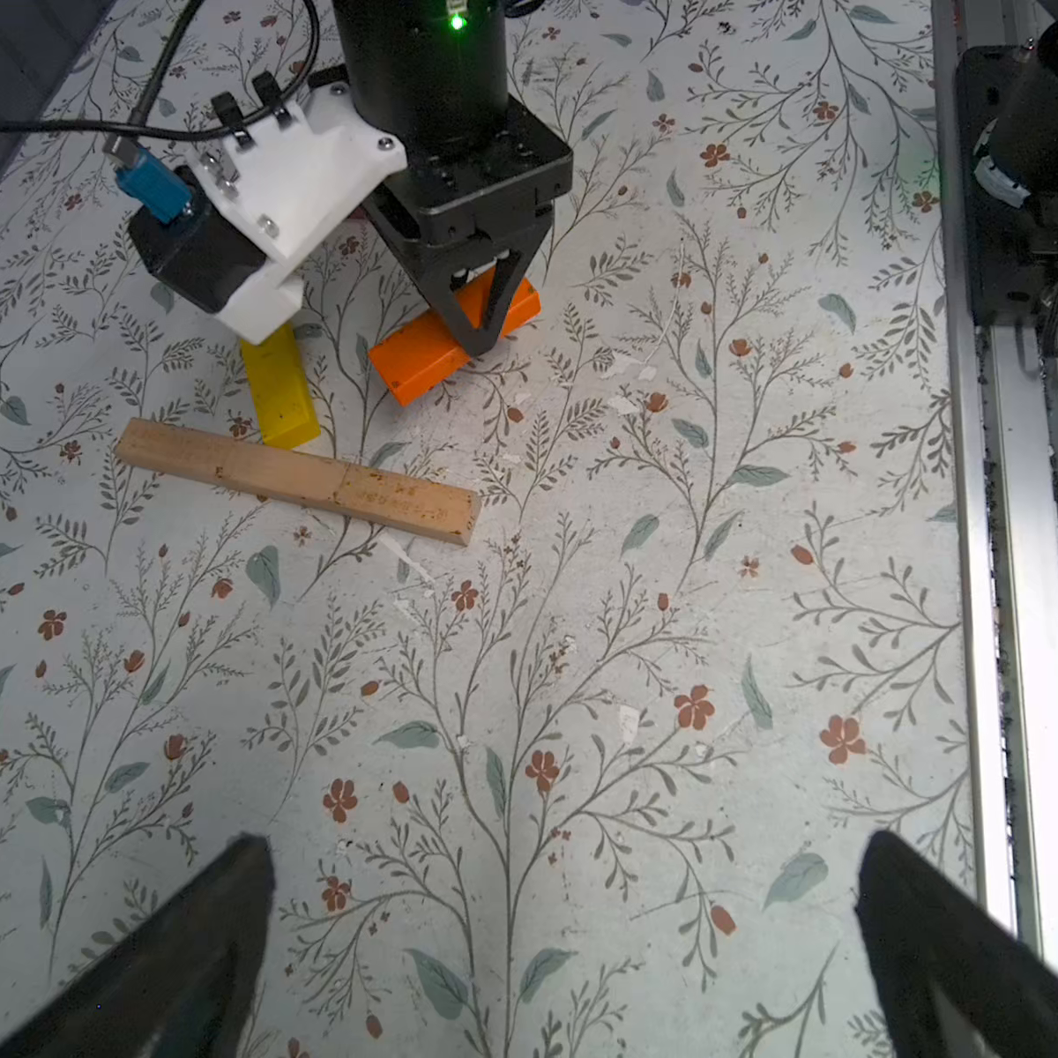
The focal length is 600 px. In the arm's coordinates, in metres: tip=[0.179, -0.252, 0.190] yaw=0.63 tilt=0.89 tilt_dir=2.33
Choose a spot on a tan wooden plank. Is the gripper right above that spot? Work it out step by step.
Tan wooden plank: at (416, 504)
Where the gripper would land: (624, 825)
Offset right in the image ≈ -0.100 m
Offset up in the image ≈ 0.141 m
Image right, in the arm's axes = (cos(yaw), sin(yaw)) = (cos(0.63), sin(0.63)) = (0.808, 0.589)
Image up, in the arm's axes = (-sin(yaw), cos(yaw)) = (-0.589, 0.808)
Move = offset right × image right + offset up × image up = -0.100 × (0.808, 0.589) + 0.141 × (-0.589, 0.808) = (-0.164, 0.055) m
New position = tip + move = (0.179, -0.252) + (-0.164, 0.055) = (0.015, -0.197) m
Distance to move = √((-0.164)² + 0.055²) = 0.173 m
Lined up (within 0.02 m)? 0.173 ≥ 0.02, so no
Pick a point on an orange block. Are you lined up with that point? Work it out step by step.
Orange block: at (416, 358)
Where the gripper would land: (624, 825)
Offset right in the image ≈ -0.092 m
Offset up in the image ≈ 0.201 m
Image right, in the arm's axes = (cos(yaw), sin(yaw)) = (cos(0.63), sin(0.63)) = (0.808, 0.589)
Image up, in the arm's axes = (-sin(yaw), cos(yaw)) = (-0.589, 0.808)
Move = offset right × image right + offset up × image up = -0.092 × (0.808, 0.589) + 0.201 × (-0.589, 0.808) = (-0.193, 0.108) m
New position = tip + move = (0.179, -0.252) + (-0.193, 0.108) = (-0.014, -0.144) m
Distance to move = √((-0.193)² + 0.108²) = 0.221 m
Lined up (within 0.02 m)? 0.221 ≥ 0.02, so no
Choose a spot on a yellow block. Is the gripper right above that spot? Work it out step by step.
Yellow block: at (281, 398)
Where the gripper would land: (624, 825)
Offset right in the image ≈ -0.186 m
Offset up in the image ≈ 0.208 m
Image right, in the arm's axes = (cos(yaw), sin(yaw)) = (cos(0.63), sin(0.63)) = (0.808, 0.589)
Image up, in the arm's axes = (-sin(yaw), cos(yaw)) = (-0.589, 0.808)
Move = offset right × image right + offset up × image up = -0.186 × (0.808, 0.589) + 0.208 × (-0.589, 0.808) = (-0.273, 0.059) m
New position = tip + move = (0.179, -0.252) + (-0.273, 0.059) = (-0.094, -0.193) m
Distance to move = √((-0.273)² + 0.059²) = 0.279 m
Lined up (within 0.02 m)? 0.279 ≥ 0.02, so no
